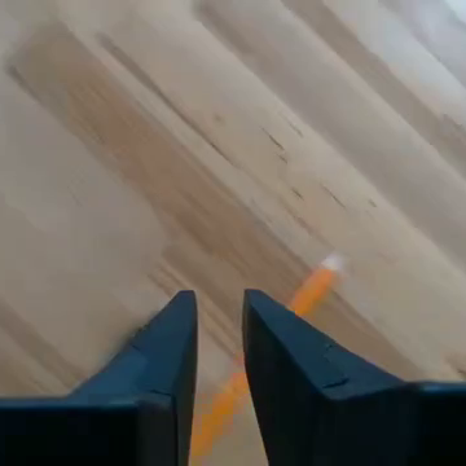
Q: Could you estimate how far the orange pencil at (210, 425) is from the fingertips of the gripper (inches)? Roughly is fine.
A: 5
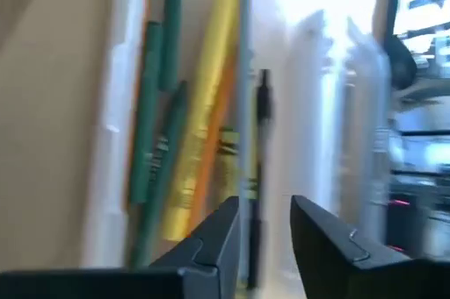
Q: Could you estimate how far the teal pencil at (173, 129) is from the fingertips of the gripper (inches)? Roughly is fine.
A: 2
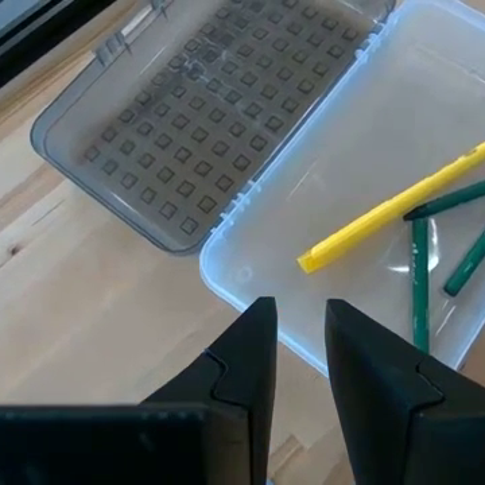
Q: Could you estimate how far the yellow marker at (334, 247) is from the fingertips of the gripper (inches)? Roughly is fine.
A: 5
